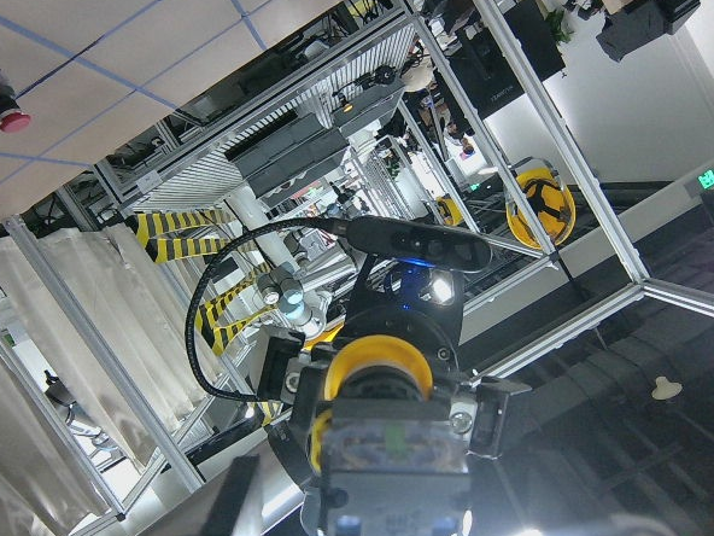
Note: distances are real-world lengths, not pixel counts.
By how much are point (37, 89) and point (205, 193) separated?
178.0 cm

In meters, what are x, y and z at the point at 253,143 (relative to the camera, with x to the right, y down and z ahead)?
(-0.390, -0.472, 2.115)

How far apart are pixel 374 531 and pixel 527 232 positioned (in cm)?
187.5

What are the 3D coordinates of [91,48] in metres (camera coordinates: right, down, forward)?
(-0.389, -0.320, 0.815)

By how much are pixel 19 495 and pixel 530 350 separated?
6.481 feet

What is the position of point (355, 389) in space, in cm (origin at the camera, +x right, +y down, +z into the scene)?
(-0.1, 5.2, 23.8)

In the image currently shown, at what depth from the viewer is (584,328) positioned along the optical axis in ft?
4.854

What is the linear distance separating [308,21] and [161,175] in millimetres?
884

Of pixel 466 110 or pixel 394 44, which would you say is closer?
pixel 466 110

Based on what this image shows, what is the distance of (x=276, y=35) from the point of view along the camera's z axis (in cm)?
120.9

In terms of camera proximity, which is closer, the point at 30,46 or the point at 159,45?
the point at 30,46

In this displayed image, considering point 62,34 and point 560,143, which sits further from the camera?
point 560,143

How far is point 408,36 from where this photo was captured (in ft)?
6.701

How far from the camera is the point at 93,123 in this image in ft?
3.538

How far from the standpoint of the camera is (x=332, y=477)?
207 millimetres

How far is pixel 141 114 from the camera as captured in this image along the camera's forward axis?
117.7 cm

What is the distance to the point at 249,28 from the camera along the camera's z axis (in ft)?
3.559

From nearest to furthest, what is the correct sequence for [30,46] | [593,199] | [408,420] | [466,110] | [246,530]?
1. [246,530]
2. [408,420]
3. [30,46]
4. [593,199]
5. [466,110]

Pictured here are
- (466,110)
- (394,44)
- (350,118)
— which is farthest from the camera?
(350,118)

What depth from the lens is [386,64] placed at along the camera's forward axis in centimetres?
226.2

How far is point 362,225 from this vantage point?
33.6 centimetres

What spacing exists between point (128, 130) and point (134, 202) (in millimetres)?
723

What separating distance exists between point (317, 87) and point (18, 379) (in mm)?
1655
